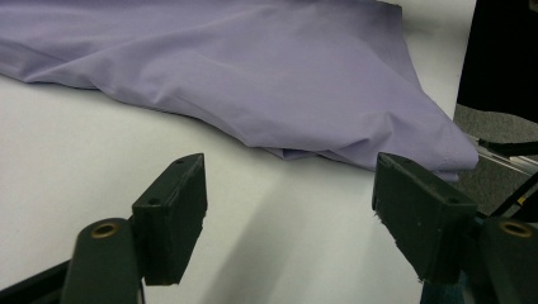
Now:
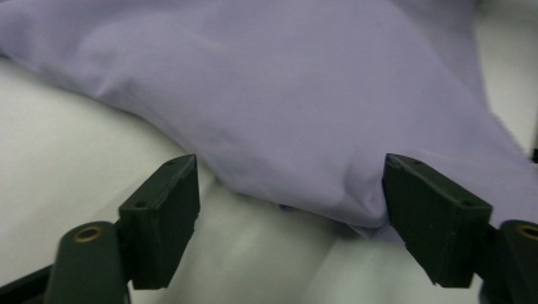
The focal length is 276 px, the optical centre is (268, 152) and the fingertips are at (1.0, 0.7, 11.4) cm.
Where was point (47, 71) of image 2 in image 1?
[120, 91]
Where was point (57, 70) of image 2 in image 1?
[127, 90]
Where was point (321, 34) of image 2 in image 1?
[297, 53]
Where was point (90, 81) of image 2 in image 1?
[149, 94]
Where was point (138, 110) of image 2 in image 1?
[183, 108]
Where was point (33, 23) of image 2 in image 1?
[113, 63]
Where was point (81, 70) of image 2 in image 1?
[143, 88]
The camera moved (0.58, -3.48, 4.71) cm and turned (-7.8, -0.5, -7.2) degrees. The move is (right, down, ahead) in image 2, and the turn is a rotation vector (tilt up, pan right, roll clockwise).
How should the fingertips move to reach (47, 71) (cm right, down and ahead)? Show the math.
In image 1: (120, 91)
Lens distortion: small
Corrected for the turn = (120, 91) rotated by (7.8, 0.5, 7.2) degrees = (128, 32)
Shift in x = 128 − 47 = 81 px
Pixels from centre = 128 − 268 = -140 px
Depth = (focal length × move right − pixels from centre × move ahead) ÷ shift = (276 × 0.58 − (-140) × 4.71) ÷ 81 = (160.08 − (-659.4)) ÷ 81 = 819.48 ÷ 81 = 10.1 cm
Right of the camera = (x − centre x) × depth ÷ focal length = (47 − 268) × 10.1 ÷ 276 = -8.1 cm
Down from the camera = (y − centre y) × depth ÷ focal length = (71 − 152) × 10.1 ÷ 276 = -3.0 cm
Offset = (right, down, depth) − fingertips = (-8.1, -3.0, 10.1) − (1.0, 0.7, 11.4) = (-9.1, -3.7, -1.3) cm
Is that point where the fingertips would close? no
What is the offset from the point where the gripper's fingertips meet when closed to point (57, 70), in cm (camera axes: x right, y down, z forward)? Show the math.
In image 1: (127, 90)
Lens distortion: small
Corrected for the turn = (127, 90) rotated by (7.8, 0.5, 7.2) degrees = (135, 31)
Shift in x = 135 − 57 = 78 px
Pixels from centre = 135 − 268 = -133 px
Depth = (focal length × move right − pixels from centre × move ahead) ÷ shift = (276 × 0.58 − (-133) × 4.71) ÷ 78 = (160.08 − (-626.43)) ÷ 78 = 786.51 ÷ 78 = 10.1 cm
Right of the camera = (x − centre x) × depth ÷ focal length = (57 − 268) × 10.1 ÷ 276 = -7.7 cm
Down from the camera = (y − centre y) × depth ÷ focal length = (70 − 152) × 10.1 ÷ 276 = -3.0 cm
Offset = (right, down, depth) − fingertips = (-7.7, -3.0, 10.1) − (1.0, 0.7, 11.4) = (-8.7, -3.7, -1.3) cm
Is that point where the fingertips would close? no
